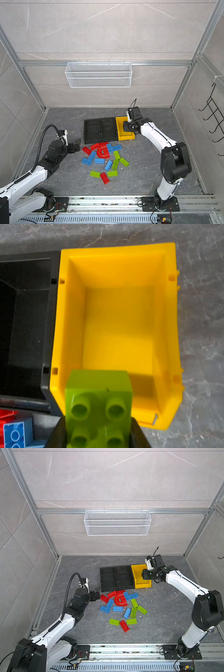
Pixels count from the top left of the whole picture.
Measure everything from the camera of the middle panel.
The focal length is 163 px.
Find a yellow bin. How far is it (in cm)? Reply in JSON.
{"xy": [70, 317], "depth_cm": 17.9}
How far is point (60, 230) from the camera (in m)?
0.278
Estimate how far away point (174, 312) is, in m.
0.150
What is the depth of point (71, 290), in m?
0.183
